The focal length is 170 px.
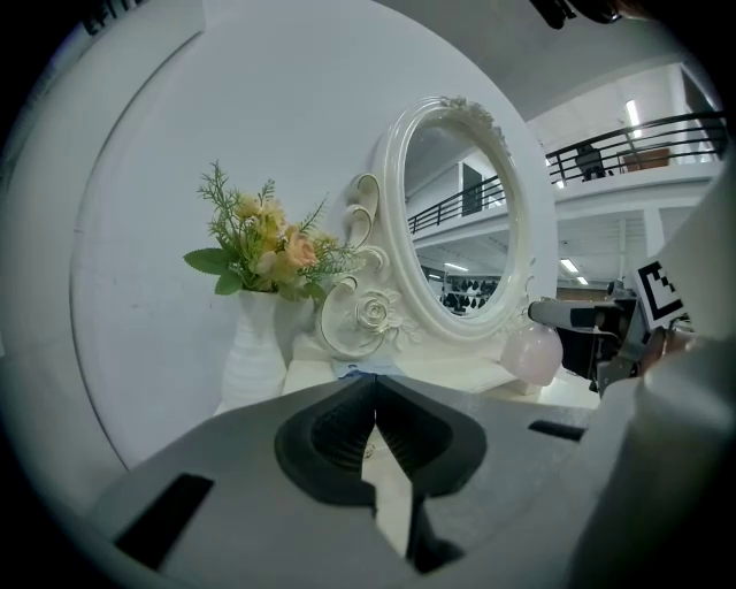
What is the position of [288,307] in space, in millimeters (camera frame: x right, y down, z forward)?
(-136, 25, 274)

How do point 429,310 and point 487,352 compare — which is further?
point 487,352

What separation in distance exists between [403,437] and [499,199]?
0.678m

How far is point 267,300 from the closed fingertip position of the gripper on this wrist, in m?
0.171

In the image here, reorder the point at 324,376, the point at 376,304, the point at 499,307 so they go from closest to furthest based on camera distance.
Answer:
1. the point at 324,376
2. the point at 376,304
3. the point at 499,307

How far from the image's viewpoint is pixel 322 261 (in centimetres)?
22.5

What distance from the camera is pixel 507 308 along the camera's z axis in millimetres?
408

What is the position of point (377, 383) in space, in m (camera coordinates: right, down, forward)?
(0.005, 0.055, 0.098)

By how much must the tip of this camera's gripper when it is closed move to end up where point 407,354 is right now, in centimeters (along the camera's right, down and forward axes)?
(6.6, 6.7, 21.3)

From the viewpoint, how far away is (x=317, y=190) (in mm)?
273

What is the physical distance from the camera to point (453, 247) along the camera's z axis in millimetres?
405

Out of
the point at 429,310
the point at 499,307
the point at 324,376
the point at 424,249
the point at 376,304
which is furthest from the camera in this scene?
the point at 499,307

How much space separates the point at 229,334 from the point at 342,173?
13.80 inches

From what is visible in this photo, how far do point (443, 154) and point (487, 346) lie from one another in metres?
0.512

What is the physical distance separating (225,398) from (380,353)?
25.4 cm

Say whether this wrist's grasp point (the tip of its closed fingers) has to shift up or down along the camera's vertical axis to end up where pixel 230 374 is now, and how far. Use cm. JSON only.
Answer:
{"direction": "down", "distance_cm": 5.3}

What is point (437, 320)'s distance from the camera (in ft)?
1.060

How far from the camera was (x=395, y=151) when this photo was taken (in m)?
0.269

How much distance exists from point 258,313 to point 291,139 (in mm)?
319

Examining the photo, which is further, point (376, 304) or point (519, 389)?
point (519, 389)

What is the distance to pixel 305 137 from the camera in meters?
0.254

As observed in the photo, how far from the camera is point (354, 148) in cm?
28.2

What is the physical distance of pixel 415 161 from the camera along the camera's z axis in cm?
32.5

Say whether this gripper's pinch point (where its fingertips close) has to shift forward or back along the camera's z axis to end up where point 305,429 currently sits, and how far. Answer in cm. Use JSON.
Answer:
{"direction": "back", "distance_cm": 5.7}

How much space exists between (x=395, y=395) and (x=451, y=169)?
1.678 ft

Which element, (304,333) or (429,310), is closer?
(304,333)

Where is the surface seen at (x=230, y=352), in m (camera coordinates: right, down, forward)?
(-0.186, 0.080, 0.189)
